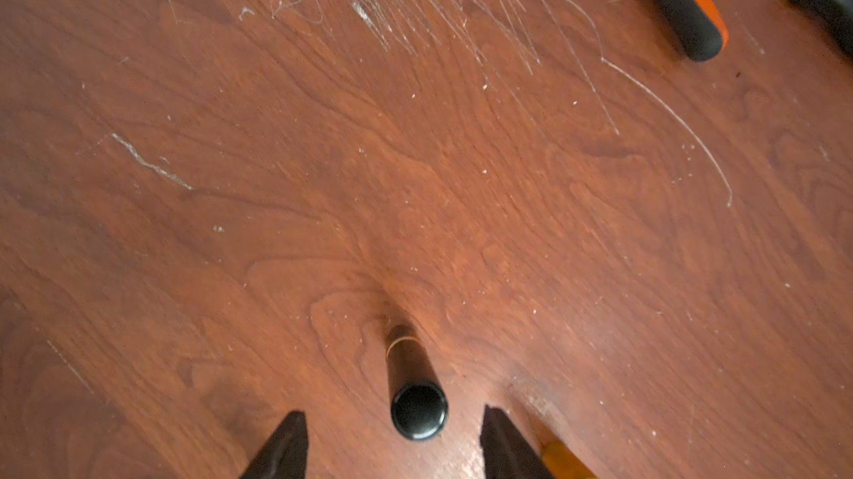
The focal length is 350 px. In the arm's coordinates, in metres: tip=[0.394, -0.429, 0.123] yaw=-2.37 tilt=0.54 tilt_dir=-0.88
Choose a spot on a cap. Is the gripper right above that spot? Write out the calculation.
Cap: pixel (418, 414)
Spot straight below the gripper: (395, 384)
Offset right in the picture ~ 0.009 m
Offset up in the picture ~ -0.010 m
Picture right, in the arm's axes = (cos(yaw), sin(yaw)) = (cos(-2.37), sin(-2.37)) = (-0.717, -0.697)
Picture up, in the arm's axes = (-sin(yaw), cos(yaw)) = (0.697, -0.717)
Move = offset right * picture right + offset up * picture up = 0.009 * (-0.717, -0.697) + (-0.010) * (0.697, -0.717) = (-0.013, 0.001) m
Target = tip + move = (0.394, -0.429) + (-0.013, 0.001) = (0.381, -0.428) m
Distance to move = sqrt((-0.013)**2 + 0.001**2) = 0.013 m
Lined up (within 0.02 m)? 0.013 < 0.02, so yes
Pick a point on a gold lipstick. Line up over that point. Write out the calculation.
Gold lipstick: pixel (581, 478)
Spot straight below the gripper: (395, 384)
Offset right in the picture ~ 0.094 m
Offset up in the picture ~ -0.062 m
Picture right, in the arm's axes = (cos(yaw), sin(yaw)) = (cos(-2.37), sin(-2.37)) = (-0.717, -0.697)
Picture up, in the arm's axes = (-sin(yaw), cos(yaw)) = (0.697, -0.717)
Move = offset right * picture right + offset up * picture up = 0.094 * (-0.717, -0.697) + (-0.062) * (0.697, -0.717) = (-0.111, -0.021) m
Target = tip + move = (0.394, -0.429) + (-0.111, -0.021) = (0.283, -0.450) m
Distance to move = sqrt((-0.111)**2 + (-0.021)**2) = 0.113 m
Already lined up (within 0.02 m)? 0.113 >= 0.02, so no
